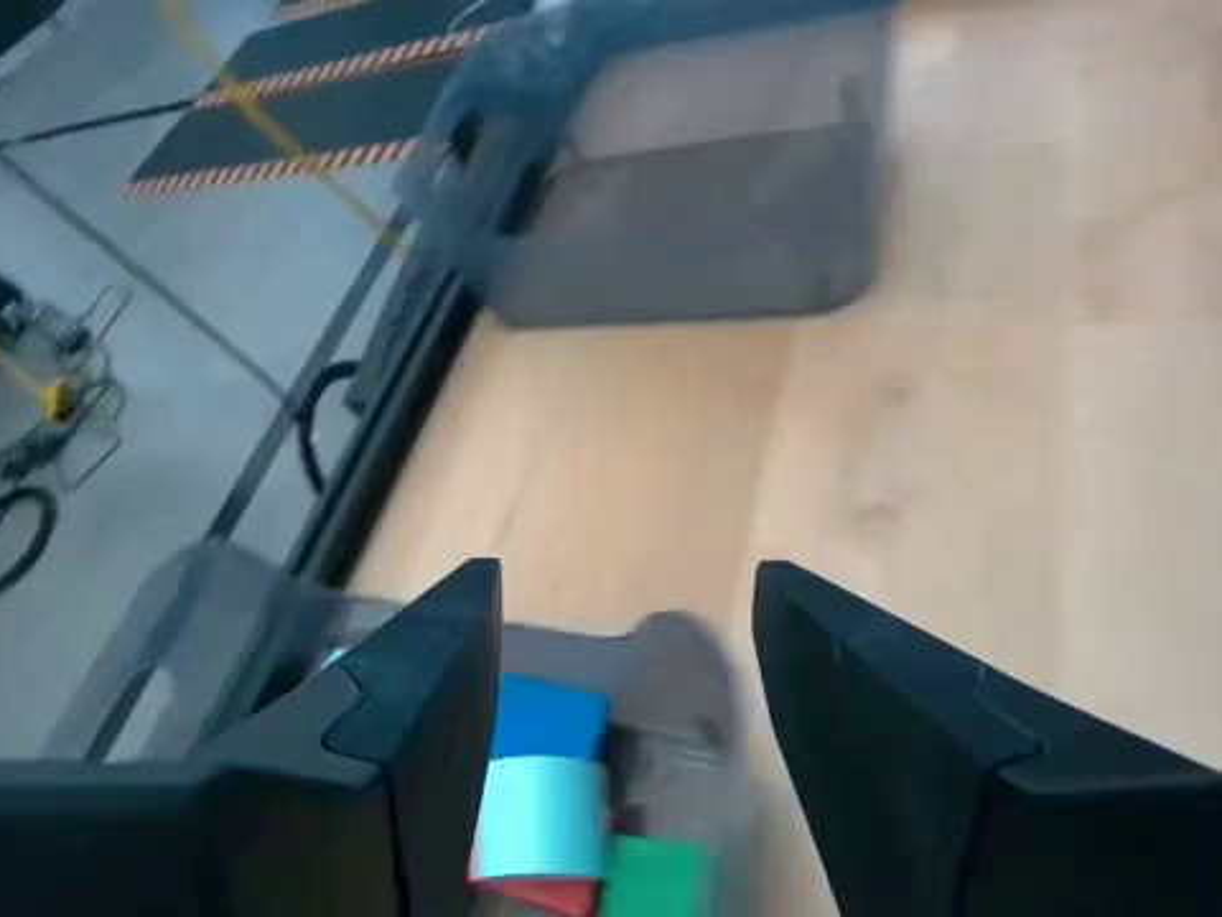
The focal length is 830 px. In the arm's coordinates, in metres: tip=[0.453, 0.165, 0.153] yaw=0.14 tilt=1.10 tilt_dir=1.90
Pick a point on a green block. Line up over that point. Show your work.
Green block: pixel (660, 867)
Spot straight below the gripper: (798, 900)
Offset right in the image ≈ -0.030 m
Offset up in the image ≈ 0.004 m
Image right, in the arm's axes = (cos(yaw), sin(yaw)) = (cos(0.14), sin(0.14)) = (0.990, 0.140)
Image up, in the arm's axes = (-sin(yaw), cos(yaw)) = (-0.140, 0.990)
Move = offset right × image right + offset up × image up = -0.030 × (0.990, 0.140) + 0.004 × (-0.140, 0.990) = (-0.030, 0.000) m
Goal = tip + move = (0.453, 0.165) + (-0.030, 0.000) = (0.423, 0.165) m
Length of the move = √((-0.030)² + 0.000²) = 0.030 m
Lined up before moving (within 0.02 m)? 0.030 ≥ 0.02, so no
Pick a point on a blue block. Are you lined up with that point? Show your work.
Blue block: pixel (548, 714)
Spot straight below the gripper: (798, 900)
Offset right in the image ≈ -0.059 m
Offset up in the image ≈ 0.049 m
Image right, in the arm's axes = (cos(yaw), sin(yaw)) = (cos(0.14), sin(0.14)) = (0.990, 0.140)
Image up, in the arm's axes = (-sin(yaw), cos(yaw)) = (-0.140, 0.990)
Move = offset right × image right + offset up × image up = -0.059 × (0.990, 0.140) + 0.049 × (-0.140, 0.990) = (-0.065, 0.040) m
Goal = tip + move = (0.453, 0.165) + (-0.065, 0.040) = (0.388, 0.205) m
Length of the move = √((-0.065)² + 0.040²) = 0.076 m
Lined up (within 0.02 m)? 0.076 ≥ 0.02, so no
